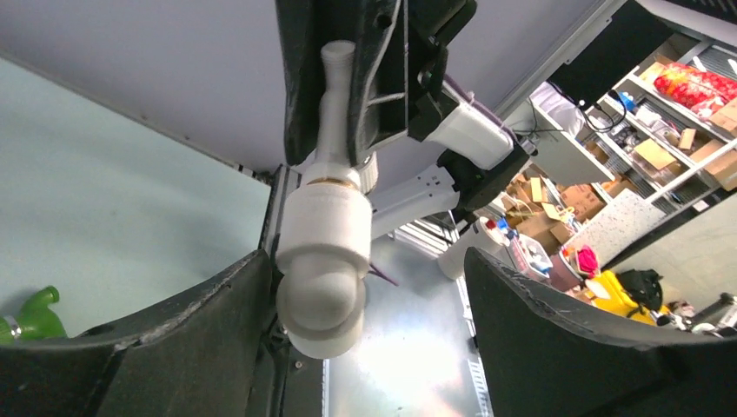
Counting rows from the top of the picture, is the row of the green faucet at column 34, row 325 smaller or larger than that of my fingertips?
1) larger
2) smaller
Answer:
1) larger
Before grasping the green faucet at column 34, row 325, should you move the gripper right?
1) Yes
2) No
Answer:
2) No
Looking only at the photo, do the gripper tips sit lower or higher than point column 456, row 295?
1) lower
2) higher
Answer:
2) higher
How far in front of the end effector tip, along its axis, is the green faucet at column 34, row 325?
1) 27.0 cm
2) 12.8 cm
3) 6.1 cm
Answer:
3) 6.1 cm
